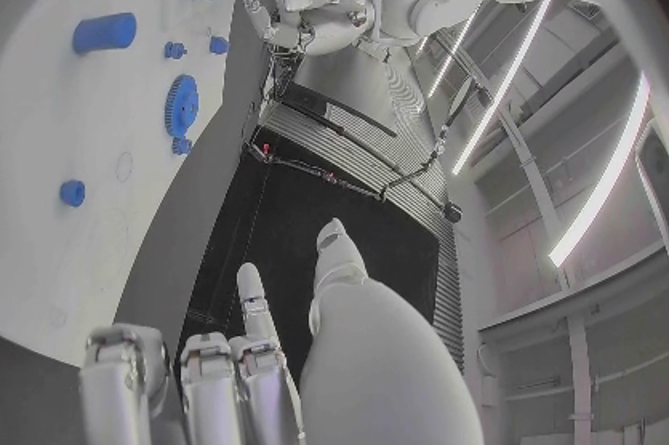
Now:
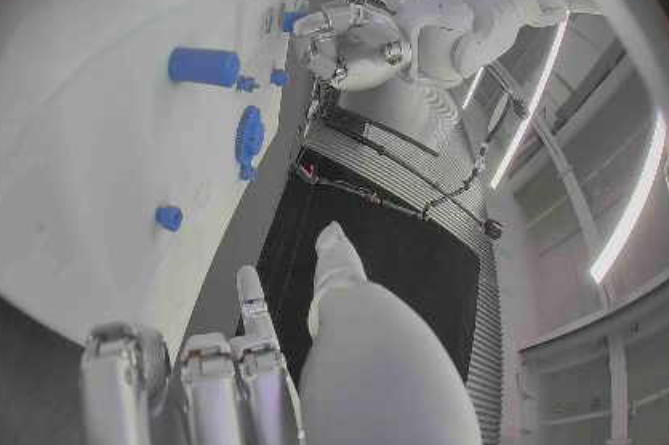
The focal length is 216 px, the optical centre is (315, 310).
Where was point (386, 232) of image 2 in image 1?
[343, 214]
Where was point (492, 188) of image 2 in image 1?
[453, 174]
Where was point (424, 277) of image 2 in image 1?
[383, 259]
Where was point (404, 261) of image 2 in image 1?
[361, 243]
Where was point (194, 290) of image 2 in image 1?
[122, 273]
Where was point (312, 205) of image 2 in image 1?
[268, 186]
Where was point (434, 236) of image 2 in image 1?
[392, 218]
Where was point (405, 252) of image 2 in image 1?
[363, 233]
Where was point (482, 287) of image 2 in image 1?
[441, 269]
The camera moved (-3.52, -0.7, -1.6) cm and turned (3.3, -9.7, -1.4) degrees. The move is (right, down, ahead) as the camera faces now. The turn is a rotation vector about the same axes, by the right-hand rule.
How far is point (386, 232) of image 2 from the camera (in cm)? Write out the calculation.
In image 1: (343, 214)
Lens distortion: too large to triangulate
Estimated depth ≈ 109.3 cm
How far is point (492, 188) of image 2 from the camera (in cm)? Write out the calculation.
In image 1: (453, 174)
Lens distortion: too large to triangulate
Estimated depth ≈ 185.0 cm
